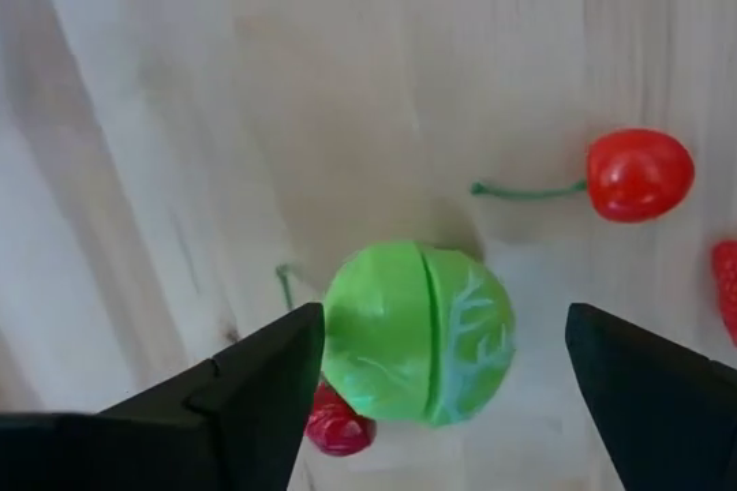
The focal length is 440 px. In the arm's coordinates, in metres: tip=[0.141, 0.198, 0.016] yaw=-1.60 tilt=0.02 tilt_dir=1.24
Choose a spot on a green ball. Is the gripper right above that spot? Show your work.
Green ball: pixel (419, 348)
Spot straight below the gripper: (456, 326)
Offset right in the picture ≈ -0.009 m
Offset up in the picture ≈ 0.001 m
Picture right, in the arm's axes = (cos(yaw), sin(yaw)) = (cos(-1.60), sin(-1.60)) = (-0.029, -1.000)
Picture up, in the arm's axes = (-sin(yaw), cos(yaw)) = (1.000, -0.029)
Move = offset right * picture right + offset up * picture up = -0.009 * (-0.029, -1.000) + 0.001 * (1.000, -0.029) = (0.001, 0.009) m
Target = tip + move = (0.141, 0.198) + (0.001, 0.009) = (0.142, 0.207) m
Length of the move = sqrt(0.001^2 + 0.009^2) = 0.009 m
Lined up (within 0.02 m)? 0.009 < 0.02, so yes
